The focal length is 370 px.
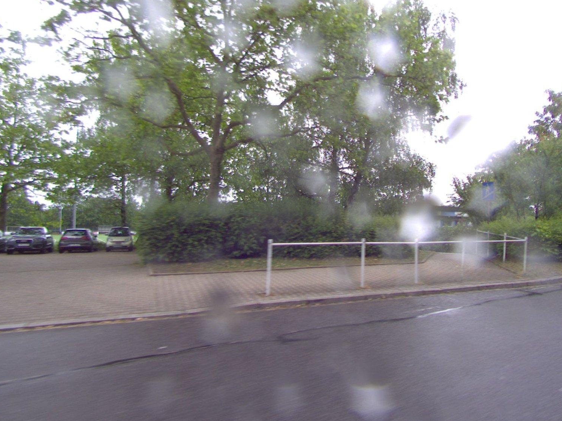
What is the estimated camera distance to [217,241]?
1136 cm

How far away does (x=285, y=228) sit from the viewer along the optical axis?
11907mm

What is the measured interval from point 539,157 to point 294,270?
915 centimetres

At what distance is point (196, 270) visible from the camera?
9838 mm

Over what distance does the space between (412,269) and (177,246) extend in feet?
21.4

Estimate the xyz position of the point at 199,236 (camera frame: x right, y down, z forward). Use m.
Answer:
(-2.36, 0.71, 10.81)

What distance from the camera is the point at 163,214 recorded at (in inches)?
422

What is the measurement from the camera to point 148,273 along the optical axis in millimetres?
9217

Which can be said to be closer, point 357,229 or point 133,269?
point 133,269

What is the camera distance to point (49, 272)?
9503 millimetres

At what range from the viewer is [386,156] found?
1578cm

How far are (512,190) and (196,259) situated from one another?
11071 mm

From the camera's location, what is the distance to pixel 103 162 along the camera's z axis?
20.6 metres

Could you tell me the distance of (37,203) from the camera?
3000 centimetres

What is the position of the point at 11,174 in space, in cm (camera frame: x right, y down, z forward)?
(-1539, -196, 2163)

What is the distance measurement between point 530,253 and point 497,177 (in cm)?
299

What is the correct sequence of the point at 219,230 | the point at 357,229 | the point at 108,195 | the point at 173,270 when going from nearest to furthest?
the point at 173,270
the point at 219,230
the point at 357,229
the point at 108,195

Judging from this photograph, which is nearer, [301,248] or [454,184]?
[301,248]

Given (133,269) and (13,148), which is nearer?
(133,269)

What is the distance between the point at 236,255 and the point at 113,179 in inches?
647

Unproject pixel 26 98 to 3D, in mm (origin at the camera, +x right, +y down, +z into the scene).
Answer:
(-7133, -3033, 10620)

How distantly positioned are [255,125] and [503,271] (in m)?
10.9

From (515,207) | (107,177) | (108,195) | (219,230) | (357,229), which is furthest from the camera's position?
(108,195)
